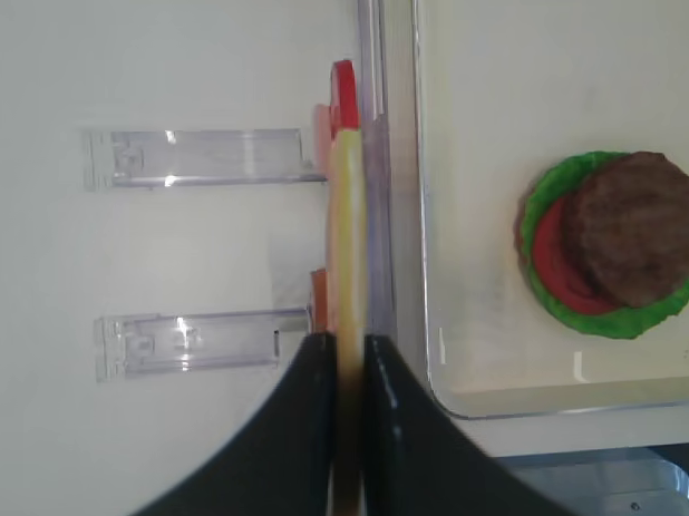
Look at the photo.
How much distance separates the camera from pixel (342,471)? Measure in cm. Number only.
9.4
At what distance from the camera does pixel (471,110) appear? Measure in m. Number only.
0.353
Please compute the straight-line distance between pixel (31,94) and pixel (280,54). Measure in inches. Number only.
5.9
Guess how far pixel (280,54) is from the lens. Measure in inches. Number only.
13.4
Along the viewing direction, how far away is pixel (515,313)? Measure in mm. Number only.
365
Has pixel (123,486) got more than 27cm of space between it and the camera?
Yes.
